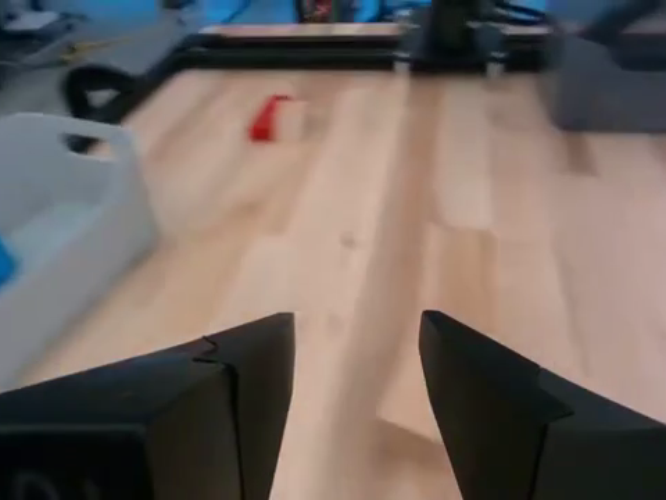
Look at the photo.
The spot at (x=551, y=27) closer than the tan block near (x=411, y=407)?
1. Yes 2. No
2. No
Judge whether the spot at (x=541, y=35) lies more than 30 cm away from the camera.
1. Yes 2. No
1. Yes
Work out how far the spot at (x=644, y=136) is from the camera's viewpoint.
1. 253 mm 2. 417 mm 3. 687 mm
2. 417 mm
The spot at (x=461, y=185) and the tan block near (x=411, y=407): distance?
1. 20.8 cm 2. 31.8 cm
1. 20.8 cm
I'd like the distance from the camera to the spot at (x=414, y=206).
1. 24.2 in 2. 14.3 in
2. 14.3 in
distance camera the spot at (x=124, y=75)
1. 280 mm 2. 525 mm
2. 525 mm
